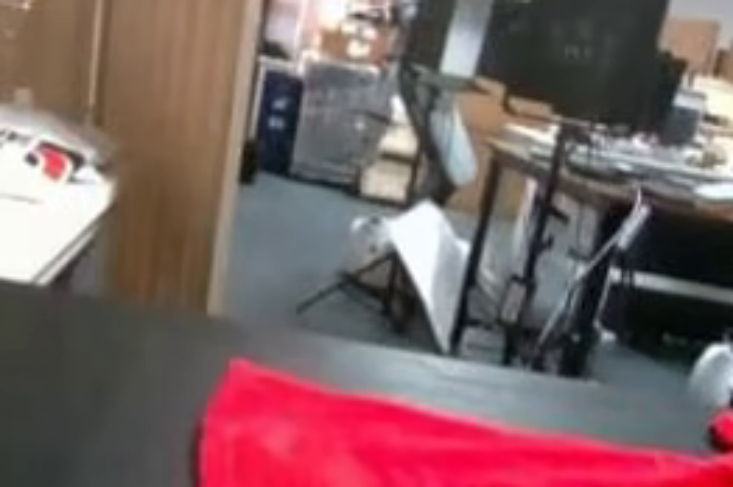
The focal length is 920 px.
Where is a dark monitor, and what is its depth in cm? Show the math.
Location: (586, 71)
Endpoints: (527, 36), (658, 52)
Span in pixels = sqrt((658 - 527)^2 + (52 - 36)^2) = 132 px
Actual span: about 30.2 cm
Distance = focal length * actual span / span in pixels = 920 * 30.2 / 132 = 210.5 cm
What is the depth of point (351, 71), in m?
6.170
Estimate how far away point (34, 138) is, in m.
0.998
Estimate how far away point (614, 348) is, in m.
3.841
